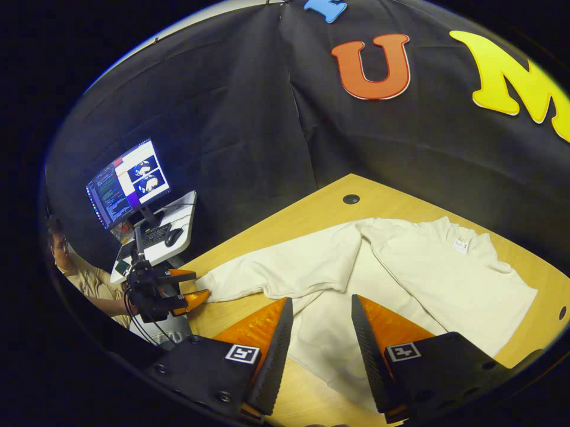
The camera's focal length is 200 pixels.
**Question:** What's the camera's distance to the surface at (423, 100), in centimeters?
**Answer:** The camera is separated from the surface at (423, 100) by 30.8 centimeters.

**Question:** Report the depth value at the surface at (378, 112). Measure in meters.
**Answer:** Along the camera's viewing axis, the surface at (378, 112) is 0.462 meters out.

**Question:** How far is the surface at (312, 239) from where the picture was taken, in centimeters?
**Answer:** The camera sees the surface at (312, 239) at a depth of 48.4 centimeters.

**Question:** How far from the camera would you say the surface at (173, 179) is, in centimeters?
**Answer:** From the lens, the surface at (173, 179) is about 91.8 centimeters away.

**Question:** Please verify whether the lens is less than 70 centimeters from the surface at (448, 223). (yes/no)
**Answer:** yes

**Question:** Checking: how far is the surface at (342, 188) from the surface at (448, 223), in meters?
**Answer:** The actual distance between the surface at (342, 188) and the surface at (448, 223) is close to 0.400 meters.

